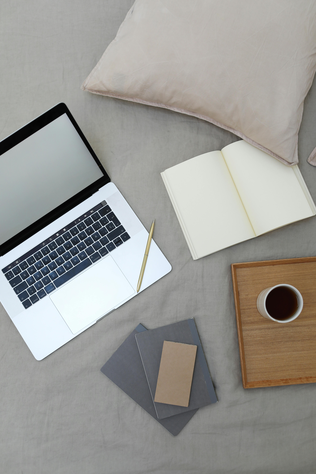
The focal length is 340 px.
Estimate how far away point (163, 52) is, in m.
0.671
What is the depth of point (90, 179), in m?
0.714
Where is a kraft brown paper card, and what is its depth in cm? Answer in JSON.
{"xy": [175, 373], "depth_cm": 70.3}
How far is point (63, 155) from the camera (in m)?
0.649
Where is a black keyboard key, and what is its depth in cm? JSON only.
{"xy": [72, 272], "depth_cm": 72.2}
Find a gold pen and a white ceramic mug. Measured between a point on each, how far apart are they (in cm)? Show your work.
Gold pen: pixel (145, 256), depth: about 72.2 cm
White ceramic mug: pixel (264, 299), depth: about 66.8 cm
Difference in the image plane: about 24.9 cm
Depth difference = 72.2 - 66.8 = 5.4 cm
Straight-line distance = sqrt(difference in the image plane^2 + depth difference^2) = sqrt(24.9^2 + 5.4^2) = 25.5 cm
